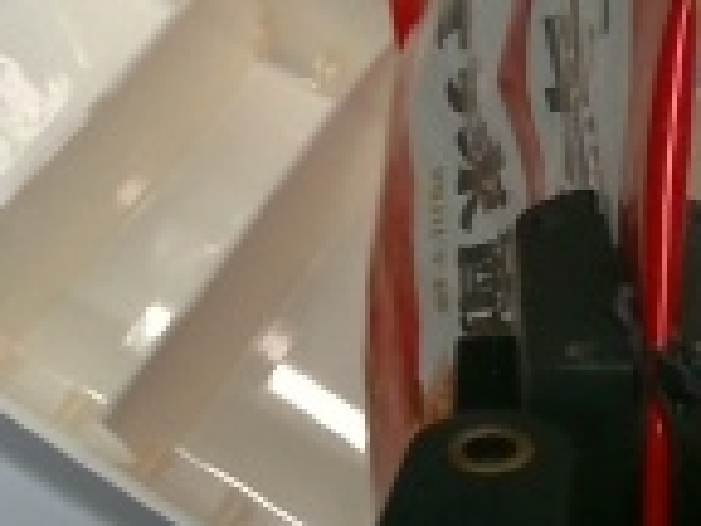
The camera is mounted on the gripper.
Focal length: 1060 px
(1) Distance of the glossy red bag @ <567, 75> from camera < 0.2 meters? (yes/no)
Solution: yes
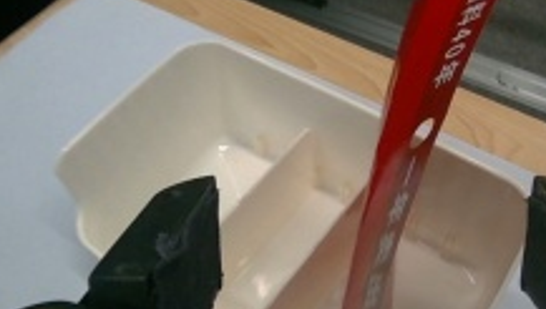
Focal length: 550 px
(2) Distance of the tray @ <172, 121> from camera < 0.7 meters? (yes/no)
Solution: yes
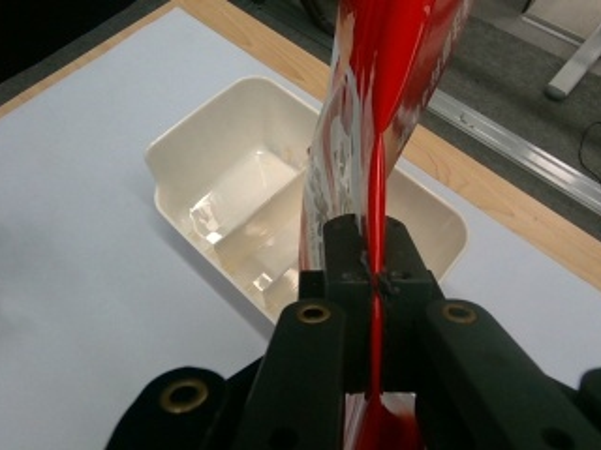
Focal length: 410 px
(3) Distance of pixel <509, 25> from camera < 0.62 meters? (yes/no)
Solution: no
